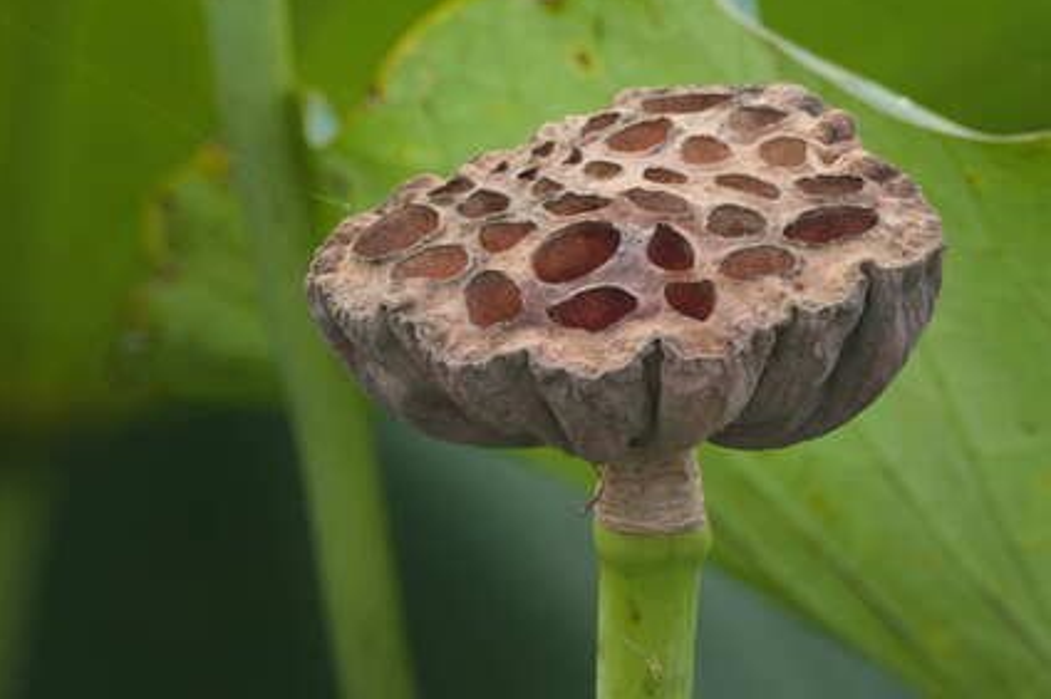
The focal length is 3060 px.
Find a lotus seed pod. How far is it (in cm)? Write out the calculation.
Pixel: (640, 278)
Endpoints: (318, 318), (938, 244)
Size in pixels = √((938 − 318)² + (318 − 244)²) = 624 px
Real size ≈ 9.8 cm
Distance from the camera = focal length × real size / size in pixels = 3060 × 9.8 / 624 = 48.1 cm
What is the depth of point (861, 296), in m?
0.466
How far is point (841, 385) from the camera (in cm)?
47.9
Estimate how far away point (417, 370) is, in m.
0.480
